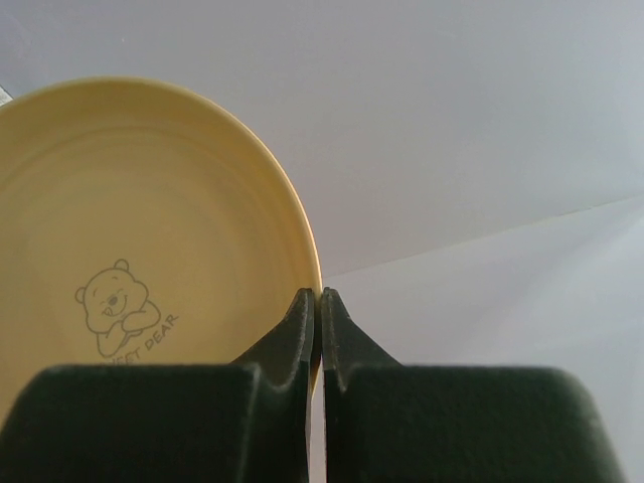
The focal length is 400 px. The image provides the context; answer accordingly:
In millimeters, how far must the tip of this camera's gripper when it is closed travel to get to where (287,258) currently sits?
24

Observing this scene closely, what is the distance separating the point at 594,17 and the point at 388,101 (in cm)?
26.5

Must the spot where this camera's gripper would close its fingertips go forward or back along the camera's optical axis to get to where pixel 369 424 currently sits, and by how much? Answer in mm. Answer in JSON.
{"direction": "back", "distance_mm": 117}

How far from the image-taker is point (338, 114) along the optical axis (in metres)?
0.532

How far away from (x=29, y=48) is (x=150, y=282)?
1.272 ft

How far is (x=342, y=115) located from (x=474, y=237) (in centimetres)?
42.9

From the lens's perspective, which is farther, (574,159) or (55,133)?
(574,159)

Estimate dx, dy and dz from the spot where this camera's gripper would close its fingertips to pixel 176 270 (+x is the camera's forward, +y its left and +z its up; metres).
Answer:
(0.027, 0.064, 0.008)

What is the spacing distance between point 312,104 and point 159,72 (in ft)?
0.610

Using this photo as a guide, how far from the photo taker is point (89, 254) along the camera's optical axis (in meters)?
0.177

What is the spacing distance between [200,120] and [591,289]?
752mm

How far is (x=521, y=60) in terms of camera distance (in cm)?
51.2

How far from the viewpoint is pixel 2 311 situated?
0.169 metres

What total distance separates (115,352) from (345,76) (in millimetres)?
429

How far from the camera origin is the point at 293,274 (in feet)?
0.526

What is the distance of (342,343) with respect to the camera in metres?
0.091

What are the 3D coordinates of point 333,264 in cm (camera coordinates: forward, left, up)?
(80.6, -2.3, -3.7)

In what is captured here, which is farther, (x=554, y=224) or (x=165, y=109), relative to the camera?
(x=554, y=224)

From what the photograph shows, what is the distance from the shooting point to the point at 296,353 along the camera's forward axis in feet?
0.279

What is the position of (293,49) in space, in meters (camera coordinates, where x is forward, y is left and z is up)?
(0.454, 0.034, 0.226)

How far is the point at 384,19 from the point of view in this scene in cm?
44.5

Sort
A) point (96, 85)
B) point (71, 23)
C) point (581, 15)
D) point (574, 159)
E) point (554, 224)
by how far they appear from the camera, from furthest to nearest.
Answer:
point (554, 224)
point (574, 159)
point (581, 15)
point (71, 23)
point (96, 85)

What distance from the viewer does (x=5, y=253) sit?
6.82 inches

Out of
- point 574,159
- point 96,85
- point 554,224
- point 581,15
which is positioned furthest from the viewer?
point 554,224

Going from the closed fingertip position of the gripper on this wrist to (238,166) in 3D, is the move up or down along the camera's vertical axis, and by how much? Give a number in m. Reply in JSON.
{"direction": "up", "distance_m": 0.053}

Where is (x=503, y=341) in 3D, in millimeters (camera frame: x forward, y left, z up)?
(674, -311, -164)
